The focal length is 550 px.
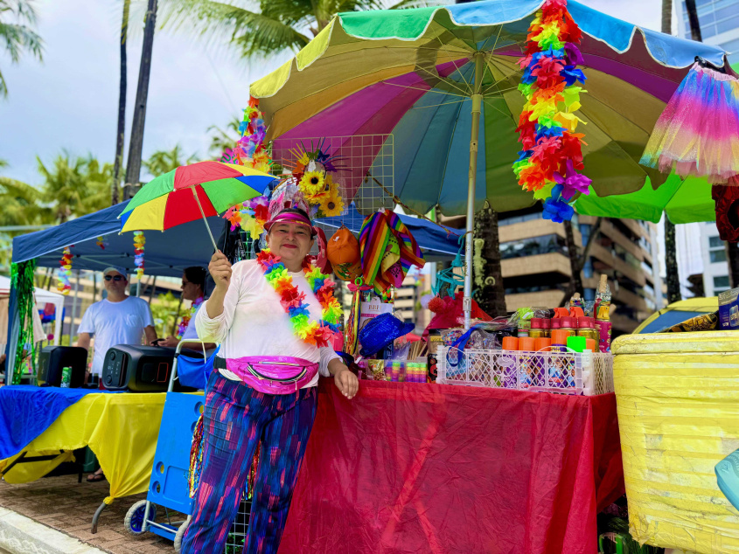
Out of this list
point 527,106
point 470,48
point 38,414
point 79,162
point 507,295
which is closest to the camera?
point 527,106

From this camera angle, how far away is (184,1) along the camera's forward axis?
12.3m

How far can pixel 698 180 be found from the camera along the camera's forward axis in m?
4.50

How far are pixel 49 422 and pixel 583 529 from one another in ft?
12.0

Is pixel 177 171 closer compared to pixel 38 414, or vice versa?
pixel 177 171

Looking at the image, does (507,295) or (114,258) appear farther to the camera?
(507,295)

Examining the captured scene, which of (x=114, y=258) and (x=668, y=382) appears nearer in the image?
(x=668, y=382)

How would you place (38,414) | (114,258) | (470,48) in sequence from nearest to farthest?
1. (470,48)
2. (38,414)
3. (114,258)

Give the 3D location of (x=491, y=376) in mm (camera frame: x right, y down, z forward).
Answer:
(538, 436, 2408)

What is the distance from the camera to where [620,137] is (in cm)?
397

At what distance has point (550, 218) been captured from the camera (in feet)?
7.79

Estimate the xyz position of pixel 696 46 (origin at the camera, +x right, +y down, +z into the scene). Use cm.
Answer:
(151, -107, 254)

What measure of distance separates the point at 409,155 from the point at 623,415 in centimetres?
320

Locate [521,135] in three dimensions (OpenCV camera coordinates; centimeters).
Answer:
(71, -66, 256)

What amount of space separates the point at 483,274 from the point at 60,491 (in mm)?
4723

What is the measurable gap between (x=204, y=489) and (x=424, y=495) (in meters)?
0.97

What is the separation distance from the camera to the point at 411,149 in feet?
15.1

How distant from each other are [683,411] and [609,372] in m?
0.65

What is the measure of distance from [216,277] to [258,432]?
2.41 ft

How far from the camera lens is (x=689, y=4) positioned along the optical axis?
923 centimetres

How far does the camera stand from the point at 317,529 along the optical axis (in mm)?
2688

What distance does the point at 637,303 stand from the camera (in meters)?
59.7

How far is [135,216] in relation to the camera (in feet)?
10.3
